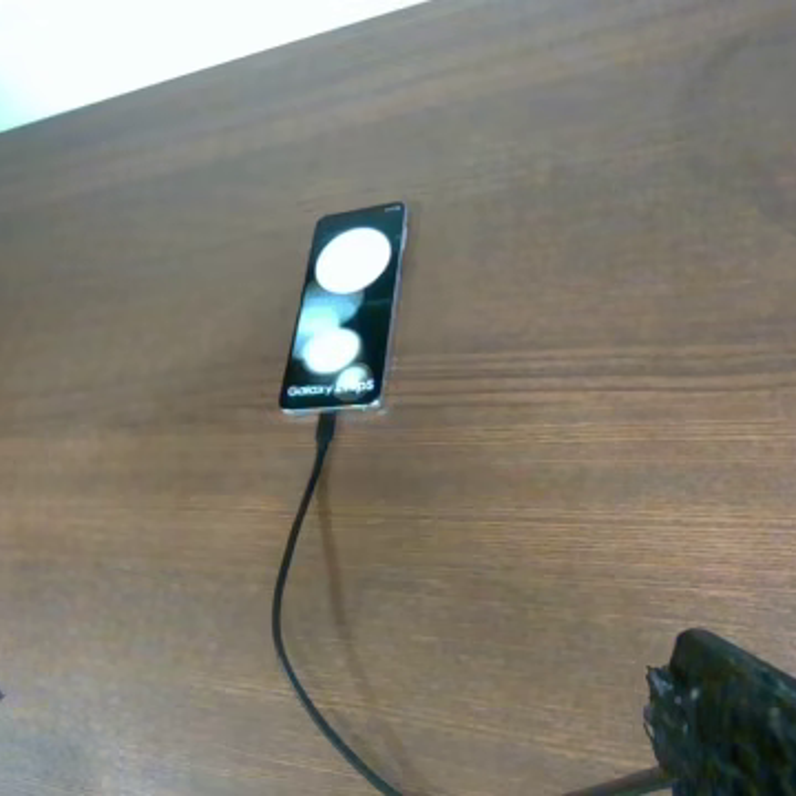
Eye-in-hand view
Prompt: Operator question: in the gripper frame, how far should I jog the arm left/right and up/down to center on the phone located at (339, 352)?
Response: right: 7 mm, then down: 99 mm

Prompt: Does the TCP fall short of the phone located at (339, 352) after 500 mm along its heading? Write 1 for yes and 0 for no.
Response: 0

